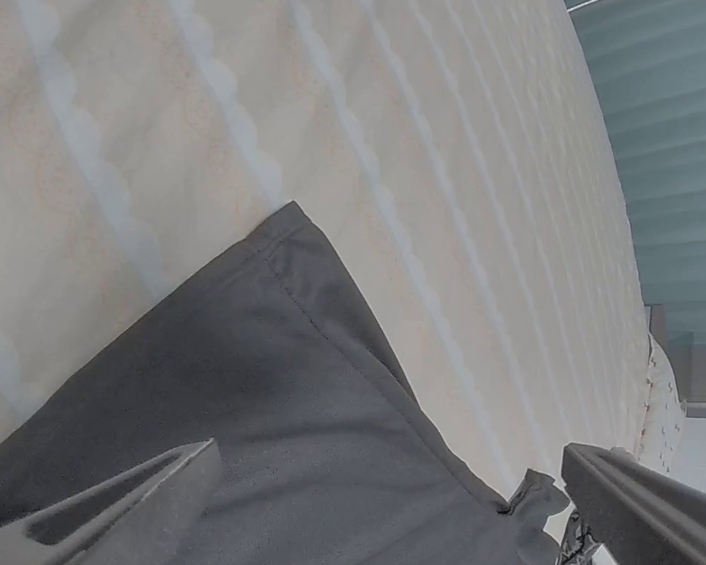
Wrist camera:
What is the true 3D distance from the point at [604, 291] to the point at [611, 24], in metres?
1.004 m
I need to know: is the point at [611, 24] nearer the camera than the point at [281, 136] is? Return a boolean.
false
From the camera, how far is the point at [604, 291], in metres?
0.674 m
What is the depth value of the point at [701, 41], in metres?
0.762 m
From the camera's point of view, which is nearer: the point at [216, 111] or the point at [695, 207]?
the point at [216, 111]
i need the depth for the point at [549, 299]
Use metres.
0.458 m
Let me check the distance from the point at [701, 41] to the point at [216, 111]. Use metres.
1.505 m
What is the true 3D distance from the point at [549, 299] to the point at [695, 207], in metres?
1.264 m
